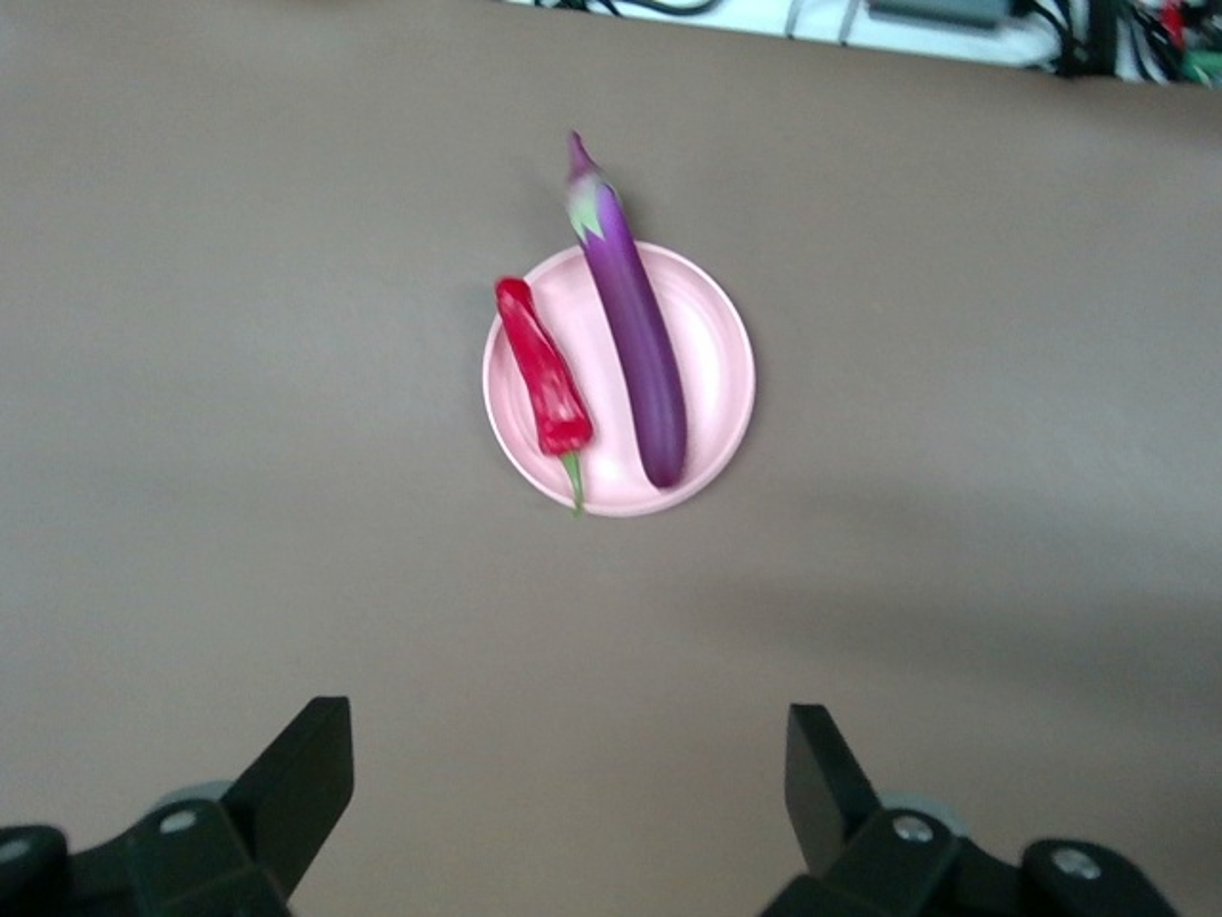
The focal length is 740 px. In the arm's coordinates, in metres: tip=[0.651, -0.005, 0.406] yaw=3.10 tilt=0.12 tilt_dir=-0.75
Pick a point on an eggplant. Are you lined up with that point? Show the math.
Eggplant: pixel (596, 214)
Where the gripper would land: (655, 542)
Error right in the image ≈ -0.032 m
Error up in the image ≈ 0.231 m
Image right, in the arm's axes = (cos(yaw), sin(yaw)) = (cos(3.10), sin(3.10)) = (-0.999, 0.042)
Image up, in the arm's axes = (-sin(yaw), cos(yaw)) = (-0.042, -0.999)
Move = error right * image right + error up * image up = -0.032 * (-0.999, 0.042) + 0.231 * (-0.042, -0.999) = (0.022, -0.232) m
Goal = tip + move = (0.651, -0.005) + (0.022, -0.232) = (0.673, -0.237) m
Distance to move = sqrt(0.022^2 + (-0.232)^2) = 0.233 m
Lined up (within 0.02 m)? 0.233 >= 0.02, so no
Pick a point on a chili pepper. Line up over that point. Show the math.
Chili pepper: pixel (562, 419)
Where the gripper would land: (655, 542)
Error right in the image ≈ -0.063 m
Error up in the image ≈ 0.093 m
Image right, in the arm's axes = (cos(yaw), sin(yaw)) = (cos(3.10), sin(3.10)) = (-0.999, 0.042)
Image up, in the arm's axes = (-sin(yaw), cos(yaw)) = (-0.042, -0.999)
Move = error right * image right + error up * image up = -0.063 * (-0.999, 0.042) + 0.093 * (-0.042, -0.999) = (0.059, -0.096) m
Goal = tip + move = (0.651, -0.005) + (0.059, -0.096) = (0.710, -0.101) m
Distance to move = sqrt(0.059^2 + (-0.096)^2) = 0.113 m
Lined up before the move (within 0.02 m)? 0.113 >= 0.02, so no
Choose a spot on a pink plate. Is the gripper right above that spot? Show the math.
Pink plate: pixel (707, 329)
Where the gripper would land: (655, 542)
Error right in the image ≈ 0.042 m
Error up in the image ≈ 0.159 m
Image right, in the arm's axes = (cos(yaw), sin(yaw)) = (cos(3.10), sin(3.10)) = (-0.999, 0.042)
Image up, in the arm's axes = (-sin(yaw), cos(yaw)) = (-0.042, -0.999)
Move = error right * image right + error up * image up = 0.042 * (-0.999, 0.042) + 0.159 * (-0.042, -0.999) = (-0.049, -0.157) m
Goal = tip + move = (0.651, -0.005) + (-0.049, -0.157) = (0.602, -0.162) m
Distance to move = sqrt((-0.049)^2 + (-0.157)^2) = 0.164 m
Lined up (within 0.02 m)? 0.164 >= 0.02, so no
